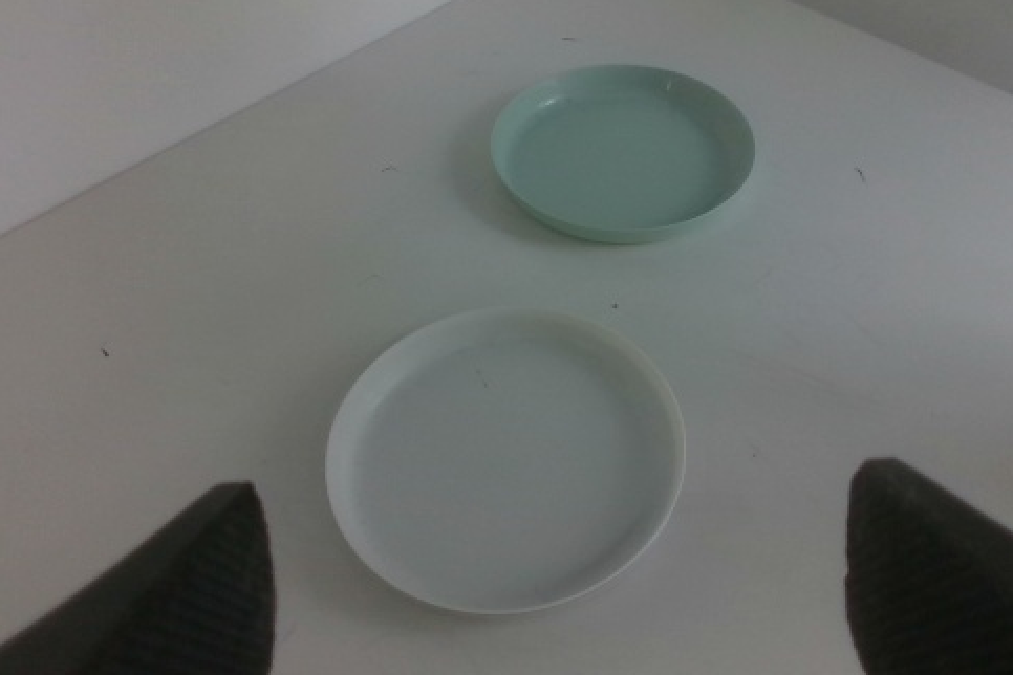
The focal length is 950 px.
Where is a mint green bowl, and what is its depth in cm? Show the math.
Location: (621, 137)
Opposite edges: (493, 154), (753, 154)
Span in the image = 753 - 493 = 260 px
Real span ≈ 18.8 cm
Depth = focal length × real span / span in the image = 950 × 18.8 / 260 = 68.7 cm
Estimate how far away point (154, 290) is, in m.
0.615
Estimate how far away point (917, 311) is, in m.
0.592
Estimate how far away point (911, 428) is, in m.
0.530
